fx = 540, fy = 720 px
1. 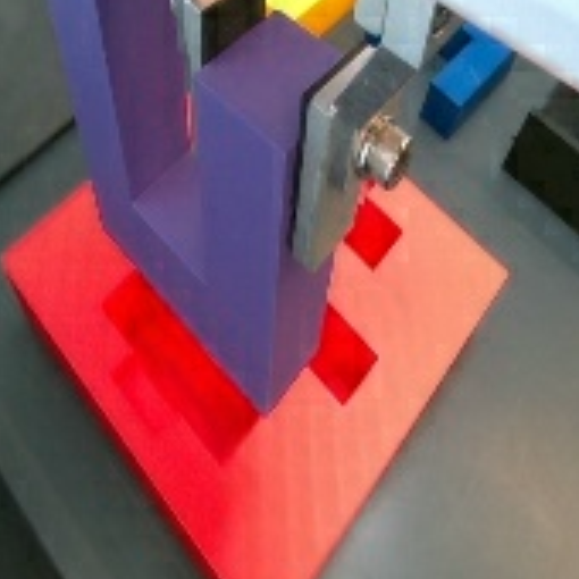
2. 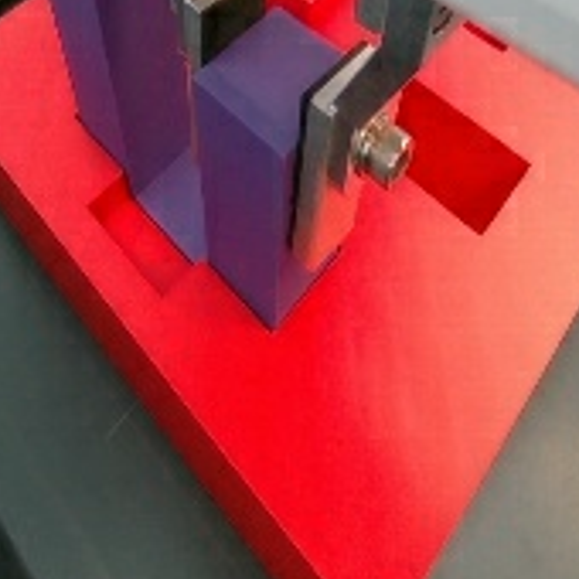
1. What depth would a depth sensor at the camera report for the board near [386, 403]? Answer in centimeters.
Approximately 15 centimetres.
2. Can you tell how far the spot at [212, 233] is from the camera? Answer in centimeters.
Approximately 16 centimetres.
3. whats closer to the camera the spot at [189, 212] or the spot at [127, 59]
The spot at [127, 59].
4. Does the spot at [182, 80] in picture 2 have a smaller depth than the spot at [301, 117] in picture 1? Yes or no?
No.
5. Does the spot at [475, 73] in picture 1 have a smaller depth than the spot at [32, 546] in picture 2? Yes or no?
No.
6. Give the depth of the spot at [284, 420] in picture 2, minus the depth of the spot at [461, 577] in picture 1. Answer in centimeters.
-18 centimetres.
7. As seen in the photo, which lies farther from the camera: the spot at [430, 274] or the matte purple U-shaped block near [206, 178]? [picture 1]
The spot at [430, 274].
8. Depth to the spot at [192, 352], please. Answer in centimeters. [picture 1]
Approximately 36 centimetres.
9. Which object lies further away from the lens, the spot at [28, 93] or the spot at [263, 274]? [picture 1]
The spot at [28, 93].
